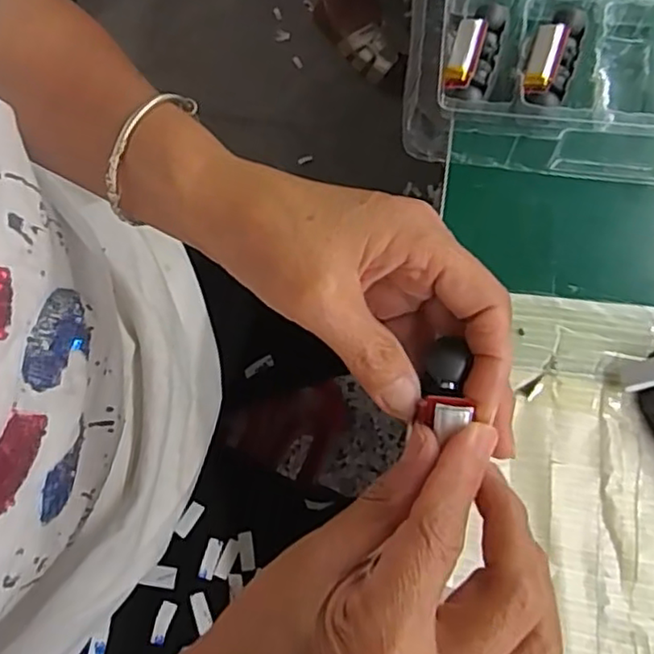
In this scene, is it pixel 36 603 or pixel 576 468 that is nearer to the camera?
pixel 576 468

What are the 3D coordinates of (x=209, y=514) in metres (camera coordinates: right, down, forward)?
(-0.089, 0.140, 0.493)

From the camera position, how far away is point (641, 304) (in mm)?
348

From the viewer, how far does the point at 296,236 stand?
229 millimetres

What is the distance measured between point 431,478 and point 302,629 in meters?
0.063

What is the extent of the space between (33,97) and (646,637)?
1.249 ft

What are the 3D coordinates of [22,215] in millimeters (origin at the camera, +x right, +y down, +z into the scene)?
(-124, -46, 259)

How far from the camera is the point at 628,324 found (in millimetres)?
346

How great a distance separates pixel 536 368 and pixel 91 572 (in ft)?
0.913

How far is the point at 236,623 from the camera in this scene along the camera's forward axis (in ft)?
0.742

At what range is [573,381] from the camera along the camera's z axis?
34.2cm

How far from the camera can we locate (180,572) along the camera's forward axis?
0.459m

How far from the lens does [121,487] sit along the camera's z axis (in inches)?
15.28

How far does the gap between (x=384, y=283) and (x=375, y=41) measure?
0.994m

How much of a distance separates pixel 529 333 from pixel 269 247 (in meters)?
0.179

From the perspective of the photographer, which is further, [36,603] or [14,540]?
[36,603]

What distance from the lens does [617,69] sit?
0.375m

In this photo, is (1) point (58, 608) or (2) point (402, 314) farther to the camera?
(1) point (58, 608)

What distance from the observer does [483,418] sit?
0.777 ft

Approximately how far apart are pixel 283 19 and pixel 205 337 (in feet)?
3.123

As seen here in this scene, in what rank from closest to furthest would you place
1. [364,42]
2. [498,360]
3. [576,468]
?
1. [498,360]
2. [576,468]
3. [364,42]

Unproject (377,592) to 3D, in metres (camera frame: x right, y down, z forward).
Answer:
(0.015, 0.081, 0.201)

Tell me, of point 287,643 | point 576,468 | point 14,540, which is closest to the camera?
point 287,643
